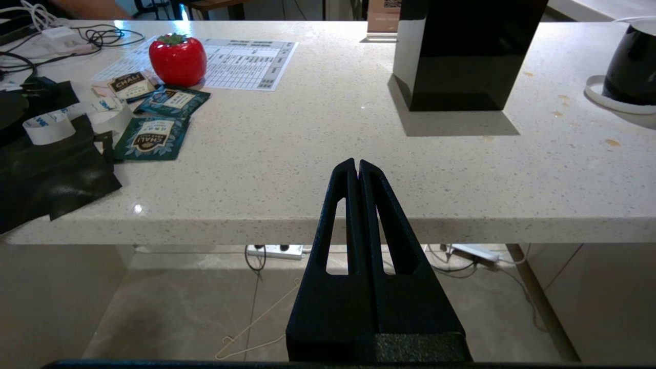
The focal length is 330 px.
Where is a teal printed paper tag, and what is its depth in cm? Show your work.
Pixel: (151, 140)
Opposite edges: (120, 138), (183, 138)
Apparent size = 183 - 120 = 63 px
Physical size ≈ 7.6 cm
Depth = focal length × physical size / apparent size = 330 × 7.6 / 63 = 39.8 cm
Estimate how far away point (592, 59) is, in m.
0.607
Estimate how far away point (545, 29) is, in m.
0.733
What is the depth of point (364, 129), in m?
0.427
